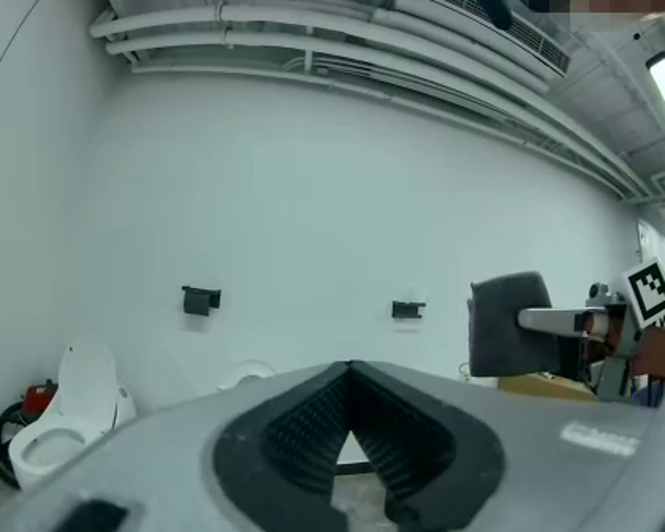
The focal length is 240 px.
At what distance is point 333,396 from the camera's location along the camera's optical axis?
0.10m

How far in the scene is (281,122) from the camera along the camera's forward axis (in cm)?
135.8

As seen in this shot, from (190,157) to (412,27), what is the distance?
5.006ft

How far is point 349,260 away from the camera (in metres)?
1.35

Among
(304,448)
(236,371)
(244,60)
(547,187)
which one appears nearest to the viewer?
(304,448)

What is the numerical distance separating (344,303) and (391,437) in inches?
49.55

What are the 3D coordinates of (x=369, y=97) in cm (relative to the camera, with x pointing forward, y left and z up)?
(146.7, -26.3, 121.0)

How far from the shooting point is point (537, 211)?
1619 millimetres

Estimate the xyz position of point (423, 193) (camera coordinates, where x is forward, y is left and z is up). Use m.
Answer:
(1.453, -0.594, 0.466)

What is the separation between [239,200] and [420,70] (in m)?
1.38

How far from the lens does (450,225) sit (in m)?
1.47

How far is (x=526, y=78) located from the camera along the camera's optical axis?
104.6cm

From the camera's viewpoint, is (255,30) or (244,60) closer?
(255,30)

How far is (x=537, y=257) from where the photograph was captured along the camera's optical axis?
1578mm

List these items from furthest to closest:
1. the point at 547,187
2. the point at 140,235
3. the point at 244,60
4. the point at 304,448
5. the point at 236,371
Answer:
the point at 547,187
the point at 244,60
the point at 140,235
the point at 236,371
the point at 304,448

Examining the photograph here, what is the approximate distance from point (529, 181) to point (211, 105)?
2.58 metres

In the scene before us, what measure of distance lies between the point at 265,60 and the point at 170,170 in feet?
3.45

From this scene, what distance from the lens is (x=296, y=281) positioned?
1301mm

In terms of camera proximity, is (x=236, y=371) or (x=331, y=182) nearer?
(x=236, y=371)

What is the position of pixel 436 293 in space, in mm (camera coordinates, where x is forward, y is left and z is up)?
(1415, -642, -179)

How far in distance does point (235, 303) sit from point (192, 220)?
0.53m

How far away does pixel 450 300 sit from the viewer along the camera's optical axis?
1.43 metres
